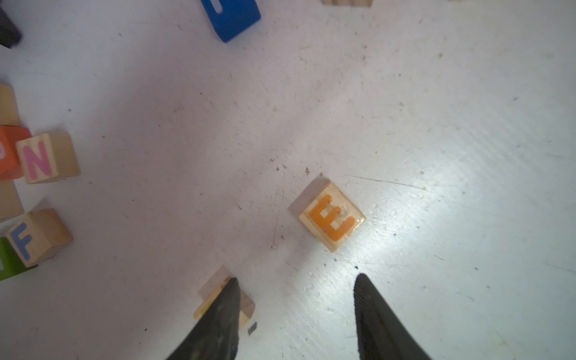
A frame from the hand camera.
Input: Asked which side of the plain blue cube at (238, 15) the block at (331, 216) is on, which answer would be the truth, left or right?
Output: right
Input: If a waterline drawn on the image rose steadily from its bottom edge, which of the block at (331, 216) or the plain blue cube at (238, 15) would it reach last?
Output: the plain blue cube
